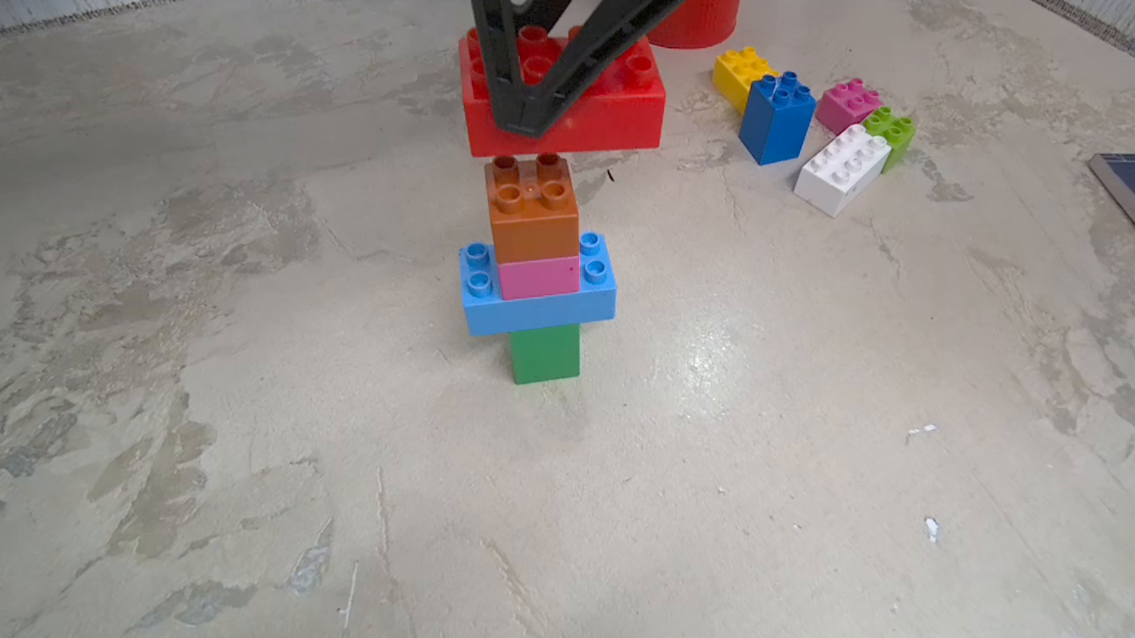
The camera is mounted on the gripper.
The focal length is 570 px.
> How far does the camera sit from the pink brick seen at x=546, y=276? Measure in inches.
8.5 inches
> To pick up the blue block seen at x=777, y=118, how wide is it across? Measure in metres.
0.041 metres
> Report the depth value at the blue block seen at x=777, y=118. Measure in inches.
14.1 inches
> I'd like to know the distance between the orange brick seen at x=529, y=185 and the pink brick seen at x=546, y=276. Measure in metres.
0.031 metres
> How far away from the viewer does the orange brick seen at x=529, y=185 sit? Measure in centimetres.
20.2 centimetres
